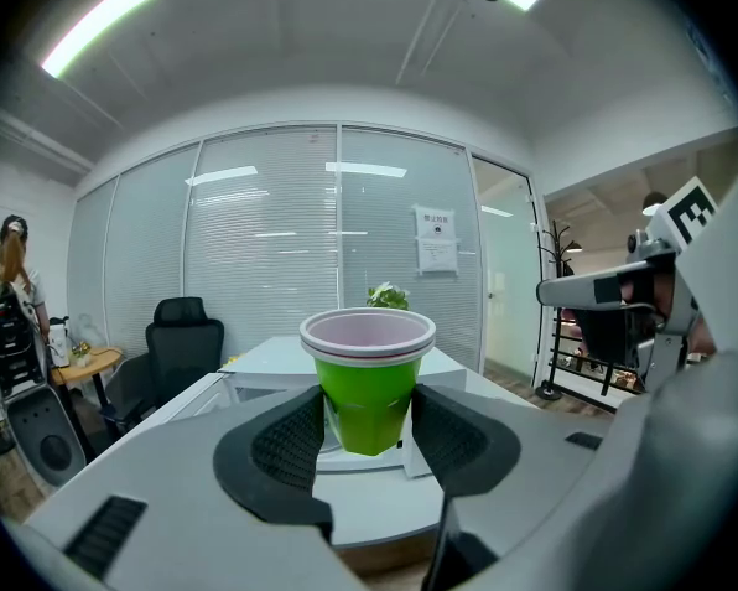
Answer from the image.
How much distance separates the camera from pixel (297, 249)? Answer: 45.5 in
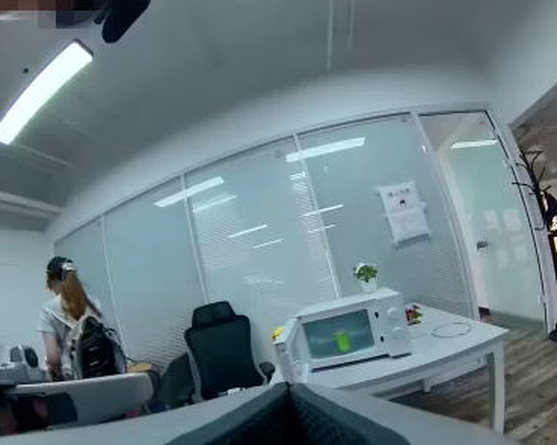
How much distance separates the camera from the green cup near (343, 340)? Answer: 34.8 in
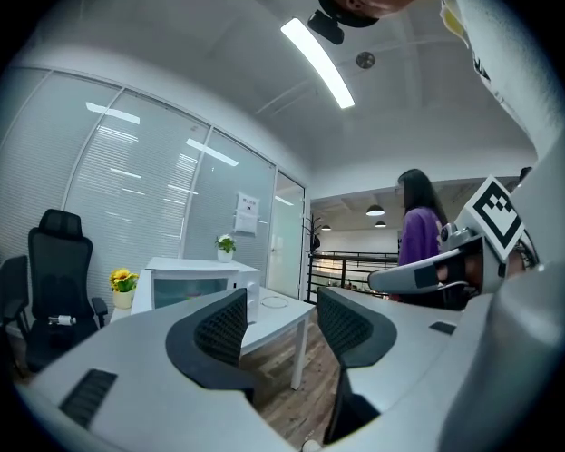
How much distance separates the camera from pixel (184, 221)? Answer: 45.5 in
